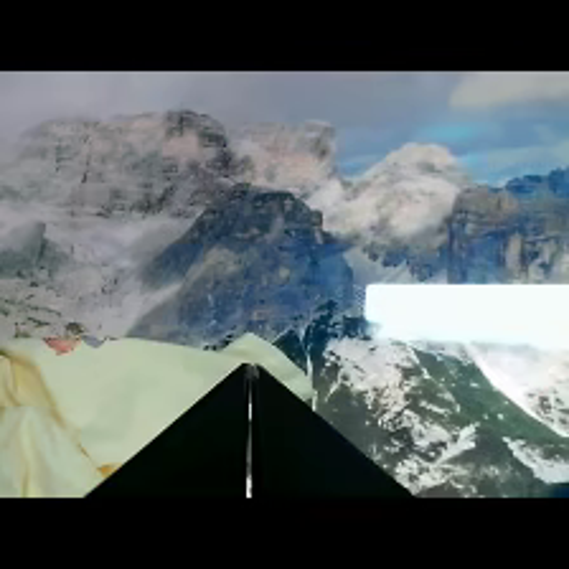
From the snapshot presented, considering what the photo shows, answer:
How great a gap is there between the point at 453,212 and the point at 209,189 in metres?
0.274

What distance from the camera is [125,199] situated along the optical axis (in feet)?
2.345

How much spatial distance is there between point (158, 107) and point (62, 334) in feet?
1.061

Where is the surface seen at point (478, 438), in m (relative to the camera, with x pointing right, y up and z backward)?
(0.197, -0.104, -0.495)

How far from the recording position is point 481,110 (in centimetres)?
61.4

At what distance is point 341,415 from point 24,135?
0.597 metres

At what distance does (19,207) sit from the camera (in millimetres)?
761

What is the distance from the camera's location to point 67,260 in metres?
0.699

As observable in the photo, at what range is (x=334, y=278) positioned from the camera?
0.589 m

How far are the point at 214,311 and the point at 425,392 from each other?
0.227m

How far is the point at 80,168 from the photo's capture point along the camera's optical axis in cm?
76.0

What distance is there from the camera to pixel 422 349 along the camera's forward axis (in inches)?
21.09

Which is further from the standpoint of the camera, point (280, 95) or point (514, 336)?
point (280, 95)

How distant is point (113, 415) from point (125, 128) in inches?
15.66

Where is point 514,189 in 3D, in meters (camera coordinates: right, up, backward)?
(0.260, 0.124, -0.568)

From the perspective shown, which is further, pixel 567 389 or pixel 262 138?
pixel 262 138

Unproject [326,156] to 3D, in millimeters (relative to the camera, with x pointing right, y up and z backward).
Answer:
(89, 179, -653)

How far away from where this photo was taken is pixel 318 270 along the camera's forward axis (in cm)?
59.8

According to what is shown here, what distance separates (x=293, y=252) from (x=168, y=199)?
17.8 centimetres

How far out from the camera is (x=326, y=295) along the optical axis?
0.585m
